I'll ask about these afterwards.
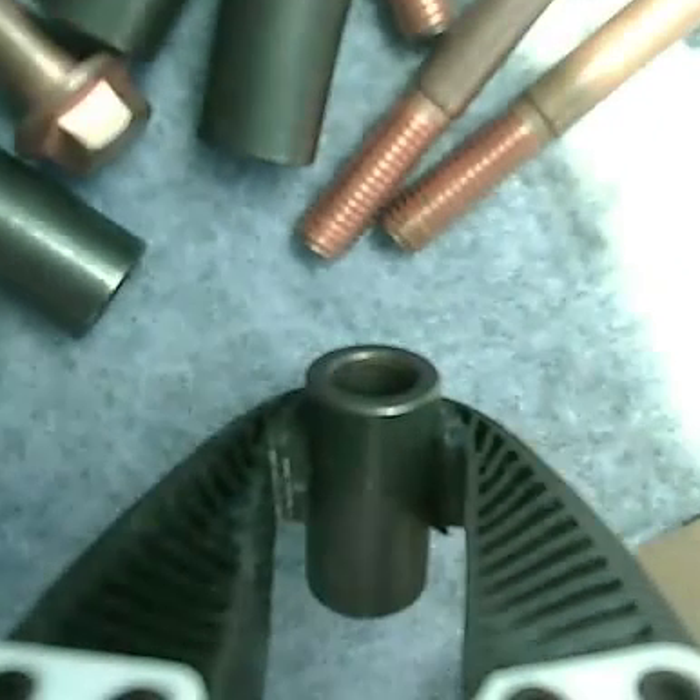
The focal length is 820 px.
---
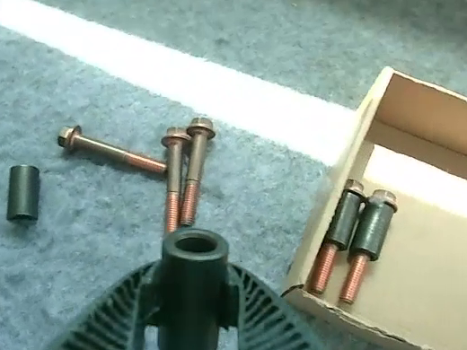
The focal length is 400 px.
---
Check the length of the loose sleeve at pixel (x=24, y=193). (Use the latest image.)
3.5 cm
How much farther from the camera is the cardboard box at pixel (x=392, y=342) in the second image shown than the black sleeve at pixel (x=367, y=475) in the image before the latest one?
9.0 cm
